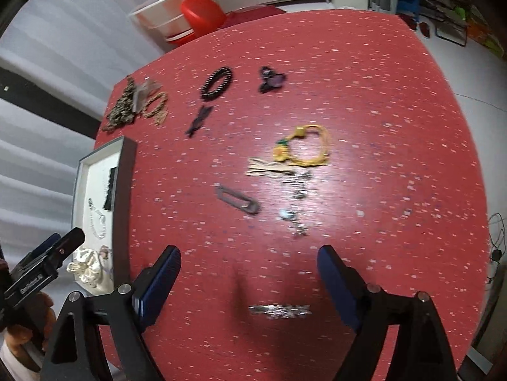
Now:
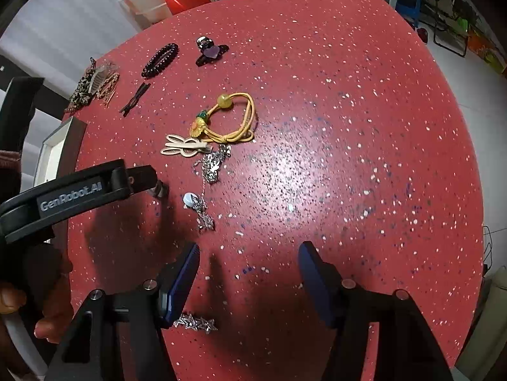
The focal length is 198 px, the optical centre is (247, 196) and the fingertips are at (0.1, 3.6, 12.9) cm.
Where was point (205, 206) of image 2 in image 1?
[297, 217]
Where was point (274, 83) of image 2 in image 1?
[333, 114]
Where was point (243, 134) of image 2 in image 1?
[321, 159]
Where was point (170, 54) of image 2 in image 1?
[228, 78]
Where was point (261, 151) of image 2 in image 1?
[336, 173]
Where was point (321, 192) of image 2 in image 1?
[378, 200]
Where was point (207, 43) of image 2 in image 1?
[270, 73]
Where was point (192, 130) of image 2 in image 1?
[276, 155]
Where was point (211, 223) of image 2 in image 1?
[304, 230]
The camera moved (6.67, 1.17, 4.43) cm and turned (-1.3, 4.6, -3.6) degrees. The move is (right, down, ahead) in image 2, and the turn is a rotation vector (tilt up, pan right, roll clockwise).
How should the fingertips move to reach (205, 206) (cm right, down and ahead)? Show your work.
Match in image 1: (297, 217)
Lens distortion: small
With the camera's turn undone = (297, 217) rotated by (1.3, -4.6, 3.6) degrees = (279, 215)
Parallax in x = 279 − 205 = 74 px
Pixels from centre = 279 − 247 = 32 px
Depth = (focal length × move right − pixels from centre × move ahead) / parallax = (198 × 6.67 − 32 × 4.43) / 74 = (1320.66 − 141.76) / 74 = 1178.9 / 74 = 15.9 cm
Right of the camera = (x − centre x) × depth / focal length = (205 − 247) × 15.9 / 198 = -3.4 cm
Down from the camera = (y − centre y) × depth / focal length = (206 − 196) × 15.9 / 198 = 0.8 cm
From the fingertips = (right, down, depth) − fingertips = (-3.4, 0.8, 15.9) − (0.1, 3.6, 12.9) = (-3.5, -2.8, 3.0) cm
Would closing now pinch that exact spot? no
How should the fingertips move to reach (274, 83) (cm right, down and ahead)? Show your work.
Match in image 1: (333, 114)
Lens distortion: too large to triangulate
Depth by eye ≈ 16.3 cm
Right of the camera ≈ 2.5 cm
Down from the camera ≈ -10.5 cm
From the fingertips = (right, down, depth) − fingertips = (2.5, -10.5, 16.3) − (0.1, 3.6, 12.9) = (2.4, -14.1, 3.4) cm
Would closing now pinch that exact spot? no
